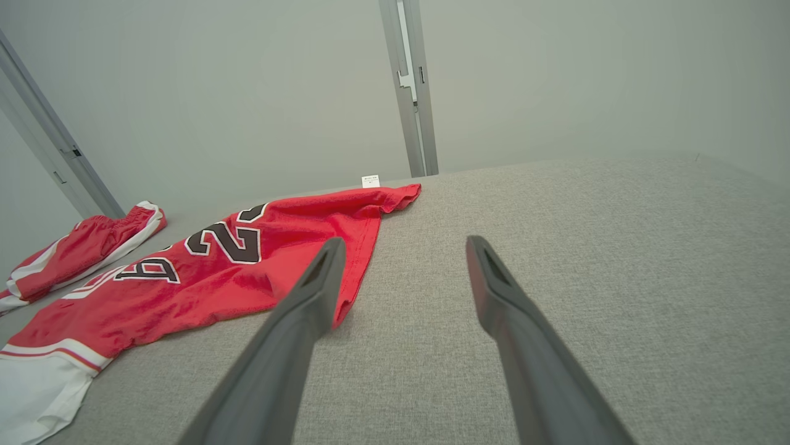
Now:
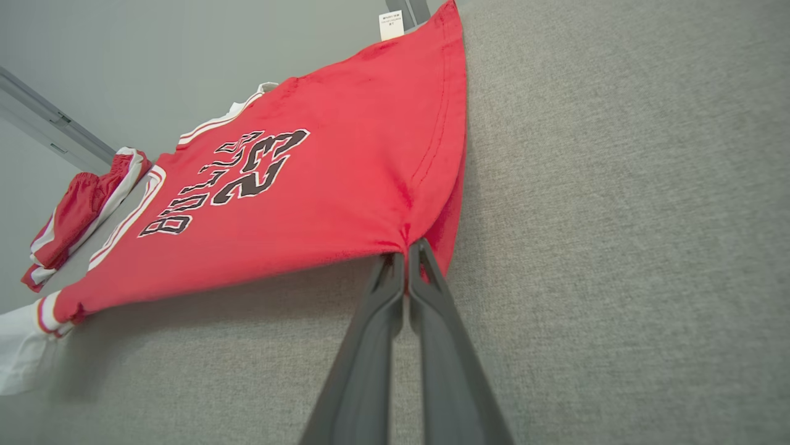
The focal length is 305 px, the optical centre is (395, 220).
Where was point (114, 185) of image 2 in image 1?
[128, 235]
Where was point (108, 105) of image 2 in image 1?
[128, 153]
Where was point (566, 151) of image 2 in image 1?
[557, 307]
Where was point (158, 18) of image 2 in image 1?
[213, 103]
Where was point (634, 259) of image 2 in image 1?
[605, 394]
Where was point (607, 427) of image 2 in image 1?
out of view
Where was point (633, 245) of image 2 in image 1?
[604, 384]
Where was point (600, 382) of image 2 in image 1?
out of view
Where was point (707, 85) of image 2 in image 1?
[645, 282]
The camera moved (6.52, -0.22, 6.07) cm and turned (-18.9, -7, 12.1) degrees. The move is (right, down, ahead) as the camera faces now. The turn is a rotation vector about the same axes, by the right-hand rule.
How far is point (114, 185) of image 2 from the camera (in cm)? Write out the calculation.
Same point in image 1: (128, 235)
Lens distortion: too large to triangulate
Depth ~ 45.3 cm
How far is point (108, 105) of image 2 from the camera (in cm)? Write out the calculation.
Same point in image 1: (128, 153)
Lens distortion: too large to triangulate
Depth ~ 81.4 cm
